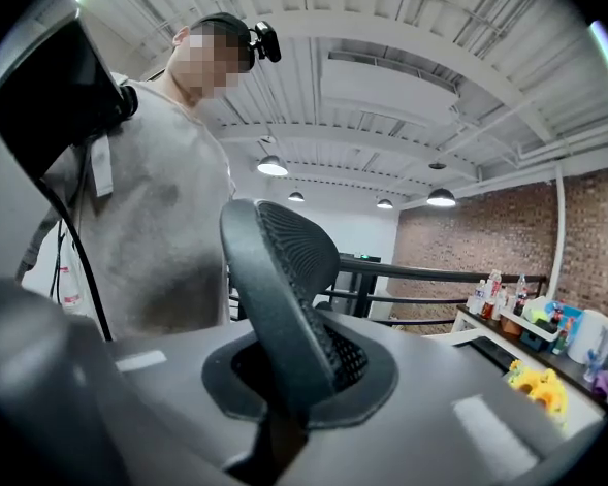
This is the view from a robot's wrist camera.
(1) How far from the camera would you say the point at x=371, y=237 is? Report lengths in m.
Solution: ~5.91 metres.
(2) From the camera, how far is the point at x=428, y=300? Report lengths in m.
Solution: ~0.92 metres.
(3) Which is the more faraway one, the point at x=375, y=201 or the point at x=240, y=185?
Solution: The point at x=375, y=201.
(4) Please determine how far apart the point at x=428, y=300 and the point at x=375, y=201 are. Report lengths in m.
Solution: ~5.49 metres.
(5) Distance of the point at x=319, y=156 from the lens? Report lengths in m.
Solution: ~3.59 metres.
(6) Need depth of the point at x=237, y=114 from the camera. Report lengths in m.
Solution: ~2.11 metres.
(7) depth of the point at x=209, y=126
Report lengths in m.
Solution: ~2.22 metres.
